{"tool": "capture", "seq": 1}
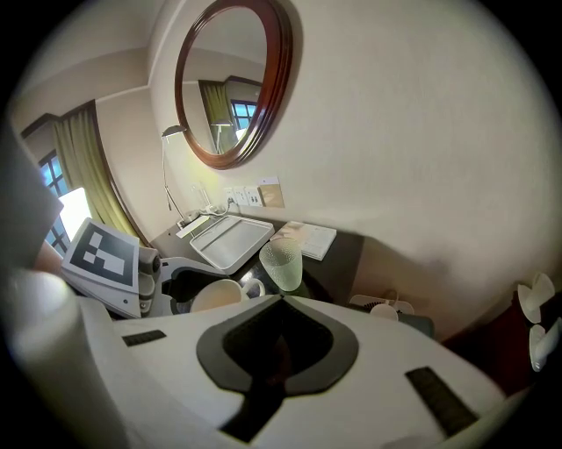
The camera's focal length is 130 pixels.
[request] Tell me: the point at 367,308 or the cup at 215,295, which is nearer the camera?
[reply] The cup at 215,295.
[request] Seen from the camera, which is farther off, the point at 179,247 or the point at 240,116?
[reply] The point at 179,247.
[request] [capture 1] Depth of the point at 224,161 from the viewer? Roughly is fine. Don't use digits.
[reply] Five hundred thirteen millimetres.
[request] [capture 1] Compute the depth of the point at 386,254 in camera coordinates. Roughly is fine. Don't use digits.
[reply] Three hundred forty-two millimetres.
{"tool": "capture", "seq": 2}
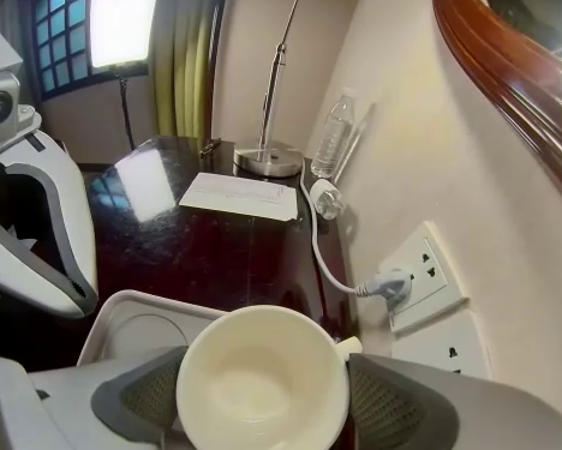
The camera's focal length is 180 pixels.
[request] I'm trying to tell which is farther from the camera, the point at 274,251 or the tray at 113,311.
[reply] The point at 274,251.
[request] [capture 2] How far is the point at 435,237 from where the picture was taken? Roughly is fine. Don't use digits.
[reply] One hundred forty-seven millimetres.
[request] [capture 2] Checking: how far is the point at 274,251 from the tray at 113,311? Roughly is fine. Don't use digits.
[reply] Two hundred sixteen millimetres.
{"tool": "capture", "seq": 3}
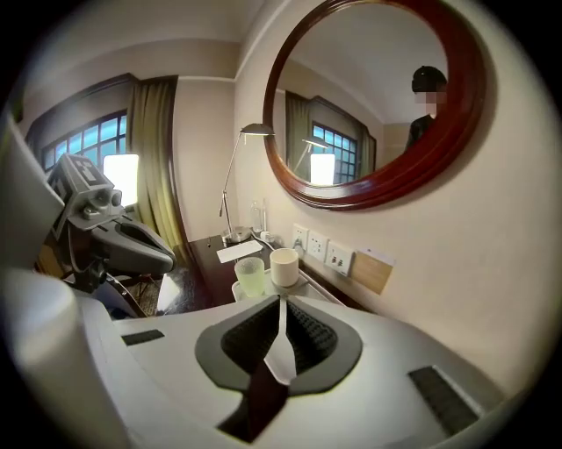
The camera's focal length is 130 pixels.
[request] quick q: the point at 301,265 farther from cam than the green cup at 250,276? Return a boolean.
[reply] True
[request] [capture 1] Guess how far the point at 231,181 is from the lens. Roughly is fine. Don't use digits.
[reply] Six hundred three millimetres.
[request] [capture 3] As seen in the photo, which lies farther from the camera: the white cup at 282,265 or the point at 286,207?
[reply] The point at 286,207.
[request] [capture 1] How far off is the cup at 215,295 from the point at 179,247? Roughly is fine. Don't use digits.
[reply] Five hundred thirty-three millimetres.
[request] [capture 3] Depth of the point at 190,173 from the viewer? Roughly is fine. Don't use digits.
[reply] One thousand thirty-three millimetres.
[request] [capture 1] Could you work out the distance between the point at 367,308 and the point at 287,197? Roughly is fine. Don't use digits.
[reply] Four hundred sixty-four millimetres.
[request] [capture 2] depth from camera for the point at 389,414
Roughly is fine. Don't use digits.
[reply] Thirty-six millimetres.
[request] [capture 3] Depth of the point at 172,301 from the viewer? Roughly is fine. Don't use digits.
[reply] Three hundred twenty-one millimetres.
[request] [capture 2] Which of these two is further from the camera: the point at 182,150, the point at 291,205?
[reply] The point at 182,150.
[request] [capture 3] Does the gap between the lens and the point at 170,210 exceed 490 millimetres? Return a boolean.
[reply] True
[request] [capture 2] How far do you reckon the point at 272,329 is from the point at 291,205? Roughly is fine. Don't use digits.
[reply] Two hundred ninety-one millimetres.
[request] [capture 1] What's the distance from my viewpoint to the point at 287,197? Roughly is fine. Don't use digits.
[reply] Four hundred sixty-one millimetres.
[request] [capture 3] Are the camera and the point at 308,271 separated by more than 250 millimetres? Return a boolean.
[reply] True
